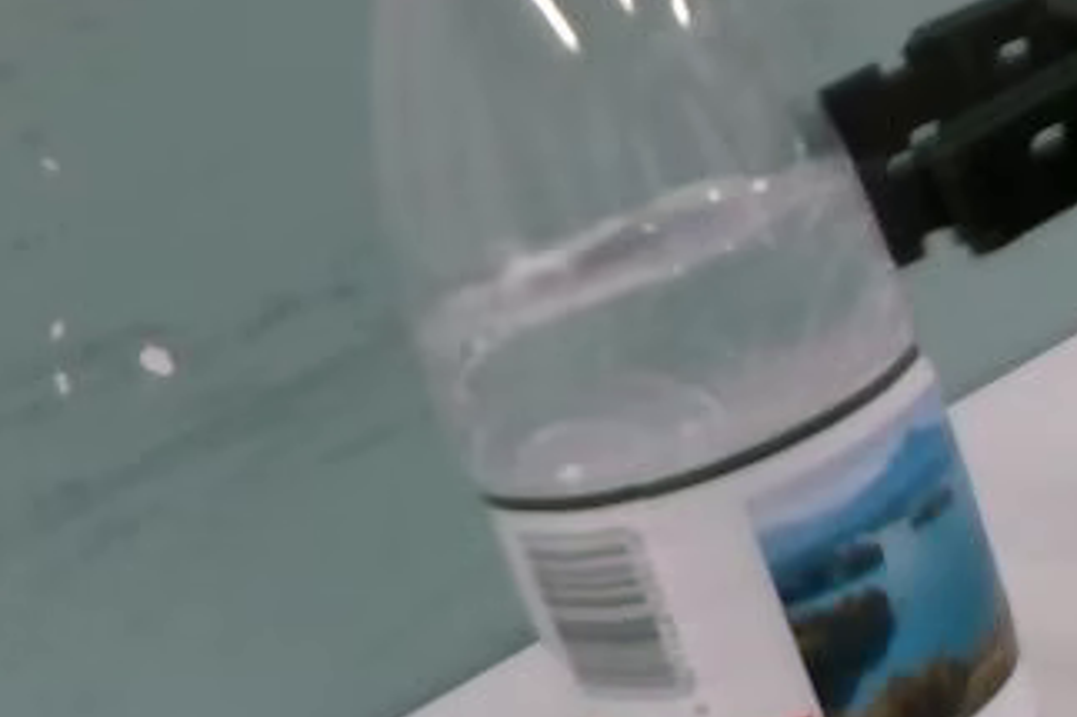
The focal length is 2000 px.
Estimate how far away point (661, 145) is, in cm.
25.2
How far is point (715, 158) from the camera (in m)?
0.253
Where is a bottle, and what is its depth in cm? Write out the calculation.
Position in the image: (681, 385)
Edge pixels: (475, 482), (907, 314)
Size in pixels = √((907 - 475)² + (482 - 314)²) = 464 px
Real size ≈ 6.1 cm
Depth = focal length · real size / size in pixels = 2000 · 6.1 / 464 = 26.3 cm
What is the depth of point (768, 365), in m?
0.254
